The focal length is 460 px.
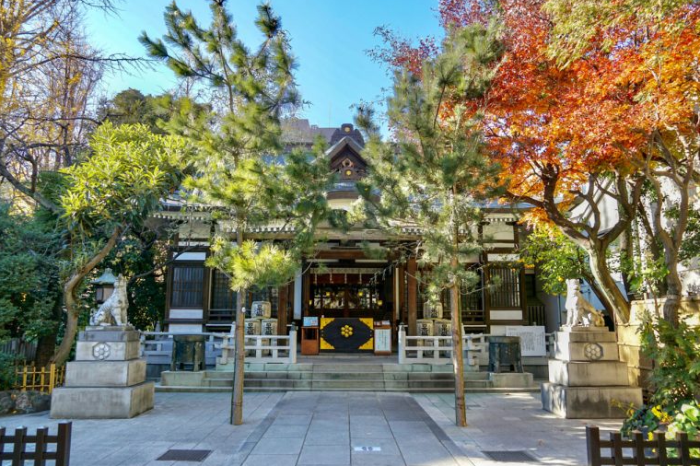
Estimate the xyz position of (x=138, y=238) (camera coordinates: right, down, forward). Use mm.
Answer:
(-6187, 175, 13601)

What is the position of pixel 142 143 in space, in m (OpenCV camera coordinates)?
(-4.48, -1.94, 10.02)

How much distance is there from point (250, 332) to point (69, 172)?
6365 millimetres

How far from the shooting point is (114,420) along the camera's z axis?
26.1ft

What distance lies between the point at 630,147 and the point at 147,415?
31.4 feet

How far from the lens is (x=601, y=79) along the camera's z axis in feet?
24.5

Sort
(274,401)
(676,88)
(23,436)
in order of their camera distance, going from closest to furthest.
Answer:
(23,436), (676,88), (274,401)

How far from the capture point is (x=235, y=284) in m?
7.06

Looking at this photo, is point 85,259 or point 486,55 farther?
point 85,259

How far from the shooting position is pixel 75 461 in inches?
219

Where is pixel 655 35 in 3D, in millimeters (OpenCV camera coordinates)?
(4693, -3037, 7145)

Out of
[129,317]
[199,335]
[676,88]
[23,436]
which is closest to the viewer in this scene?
[23,436]

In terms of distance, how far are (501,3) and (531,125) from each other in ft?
7.46

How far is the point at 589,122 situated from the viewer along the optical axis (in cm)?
736

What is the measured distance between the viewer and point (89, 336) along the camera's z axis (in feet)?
27.8

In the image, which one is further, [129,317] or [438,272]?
[129,317]

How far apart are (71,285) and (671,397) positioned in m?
11.1

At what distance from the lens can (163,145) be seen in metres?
10.2

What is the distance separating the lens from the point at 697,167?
30.3 ft

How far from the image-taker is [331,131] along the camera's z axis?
114ft

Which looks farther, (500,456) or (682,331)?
(682,331)

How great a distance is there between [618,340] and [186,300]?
38.9 ft

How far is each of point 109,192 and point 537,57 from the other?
8.81 metres
